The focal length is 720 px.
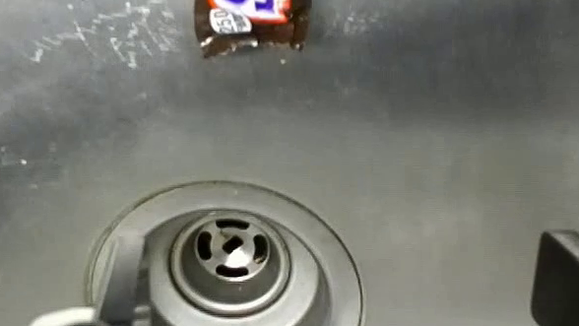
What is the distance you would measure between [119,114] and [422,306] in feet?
0.469

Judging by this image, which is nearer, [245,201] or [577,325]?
[577,325]

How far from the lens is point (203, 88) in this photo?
25.8cm

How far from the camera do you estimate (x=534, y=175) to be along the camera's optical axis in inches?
10.72

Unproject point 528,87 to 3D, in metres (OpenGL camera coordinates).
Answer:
(0.081, 0.026, -0.259)

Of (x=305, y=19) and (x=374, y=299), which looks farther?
(x=374, y=299)

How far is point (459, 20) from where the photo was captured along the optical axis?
249 mm

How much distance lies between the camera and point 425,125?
0.868ft

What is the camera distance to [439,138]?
0.267m

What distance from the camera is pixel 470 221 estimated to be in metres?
0.280

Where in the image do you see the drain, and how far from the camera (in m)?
(227, 296), 0.335 m

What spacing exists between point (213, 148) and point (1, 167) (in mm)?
83

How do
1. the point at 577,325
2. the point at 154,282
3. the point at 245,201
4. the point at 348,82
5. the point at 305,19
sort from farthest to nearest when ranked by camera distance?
the point at 154,282 > the point at 245,201 > the point at 348,82 > the point at 305,19 > the point at 577,325

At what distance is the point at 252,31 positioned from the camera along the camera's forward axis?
0.227 meters

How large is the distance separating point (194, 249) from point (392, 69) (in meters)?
0.128

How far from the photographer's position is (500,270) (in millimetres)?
289

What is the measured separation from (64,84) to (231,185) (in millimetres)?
73

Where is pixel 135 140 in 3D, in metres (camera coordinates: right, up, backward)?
(-0.058, 0.009, -0.265)
